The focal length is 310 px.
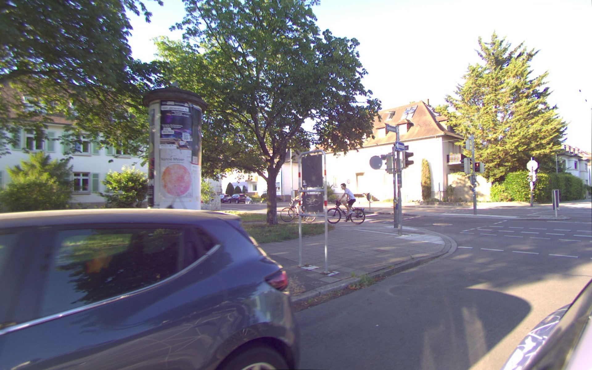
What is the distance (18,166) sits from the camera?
2448cm

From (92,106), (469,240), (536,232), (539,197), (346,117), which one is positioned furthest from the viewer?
(539,197)

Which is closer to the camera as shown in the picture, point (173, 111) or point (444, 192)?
point (173, 111)

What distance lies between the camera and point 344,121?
1250 cm

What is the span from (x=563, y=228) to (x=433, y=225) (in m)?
4.29

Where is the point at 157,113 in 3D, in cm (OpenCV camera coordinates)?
(-343, -165, 779)

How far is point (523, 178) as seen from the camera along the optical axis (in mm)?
28967

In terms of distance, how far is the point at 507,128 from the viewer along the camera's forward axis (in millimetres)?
31739

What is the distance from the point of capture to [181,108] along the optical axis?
309 inches

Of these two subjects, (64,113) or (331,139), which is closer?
(64,113)

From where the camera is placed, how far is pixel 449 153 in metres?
34.7

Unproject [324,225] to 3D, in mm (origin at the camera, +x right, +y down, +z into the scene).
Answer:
(1353, 1746, 12632)

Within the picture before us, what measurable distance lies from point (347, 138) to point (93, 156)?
24744 mm

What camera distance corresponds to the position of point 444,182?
33972 millimetres

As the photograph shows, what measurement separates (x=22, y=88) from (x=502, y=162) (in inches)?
1487

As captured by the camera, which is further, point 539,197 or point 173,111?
point 539,197

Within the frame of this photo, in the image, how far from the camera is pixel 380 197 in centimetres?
4009

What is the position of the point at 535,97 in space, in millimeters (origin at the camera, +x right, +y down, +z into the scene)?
(22029, -7321, 27753)

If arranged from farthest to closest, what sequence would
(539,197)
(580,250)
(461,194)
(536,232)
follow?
(461,194) → (539,197) → (536,232) → (580,250)

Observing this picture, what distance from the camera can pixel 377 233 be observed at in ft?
34.1

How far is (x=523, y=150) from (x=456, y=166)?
24.8 ft

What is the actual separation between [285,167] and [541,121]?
37.1 metres

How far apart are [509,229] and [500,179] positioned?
23.9 m
